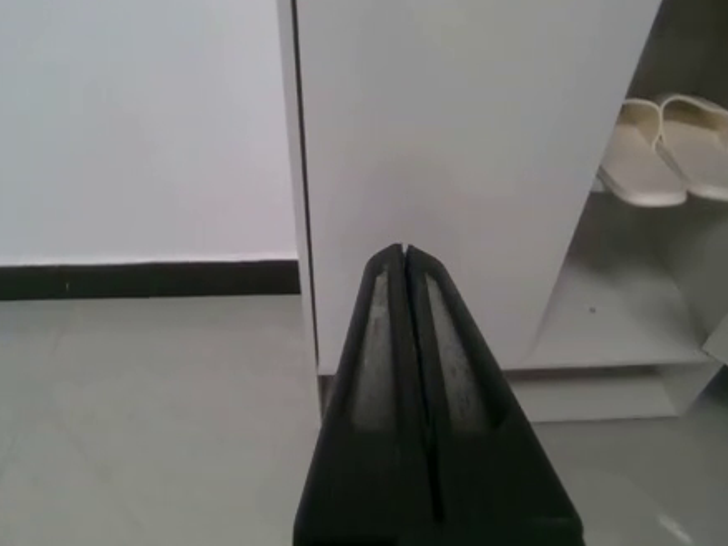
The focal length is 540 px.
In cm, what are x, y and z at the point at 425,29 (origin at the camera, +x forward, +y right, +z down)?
(34.0, 3.8, -15.2)

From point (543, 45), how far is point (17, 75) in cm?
55.7

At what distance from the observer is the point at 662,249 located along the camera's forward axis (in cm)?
70.3

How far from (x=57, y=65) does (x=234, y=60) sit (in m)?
0.193

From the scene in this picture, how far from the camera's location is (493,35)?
0.346 meters

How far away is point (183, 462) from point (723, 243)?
2.193 feet

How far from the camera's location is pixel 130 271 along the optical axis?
2.541ft

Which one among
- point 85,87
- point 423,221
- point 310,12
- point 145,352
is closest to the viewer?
point 310,12

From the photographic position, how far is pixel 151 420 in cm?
68.3

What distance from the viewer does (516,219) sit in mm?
452

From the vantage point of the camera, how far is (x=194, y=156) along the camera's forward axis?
668 millimetres

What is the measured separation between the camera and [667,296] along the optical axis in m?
0.663

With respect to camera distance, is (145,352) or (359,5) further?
(145,352)

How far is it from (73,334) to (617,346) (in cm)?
72.4

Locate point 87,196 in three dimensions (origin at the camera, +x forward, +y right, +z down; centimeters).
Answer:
(69.9, -36.0, -9.9)

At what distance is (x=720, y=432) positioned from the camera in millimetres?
711

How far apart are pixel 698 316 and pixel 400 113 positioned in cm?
48.0

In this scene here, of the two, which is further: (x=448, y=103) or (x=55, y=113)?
(x=55, y=113)

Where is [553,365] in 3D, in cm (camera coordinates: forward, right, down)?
(60.9, 21.2, 10.5)

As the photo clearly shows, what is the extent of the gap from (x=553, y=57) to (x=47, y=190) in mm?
625

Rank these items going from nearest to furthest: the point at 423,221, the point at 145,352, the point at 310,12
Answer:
the point at 310,12 < the point at 423,221 < the point at 145,352

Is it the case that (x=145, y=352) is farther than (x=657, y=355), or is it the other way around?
(x=145, y=352)

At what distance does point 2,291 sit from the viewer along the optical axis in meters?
0.782
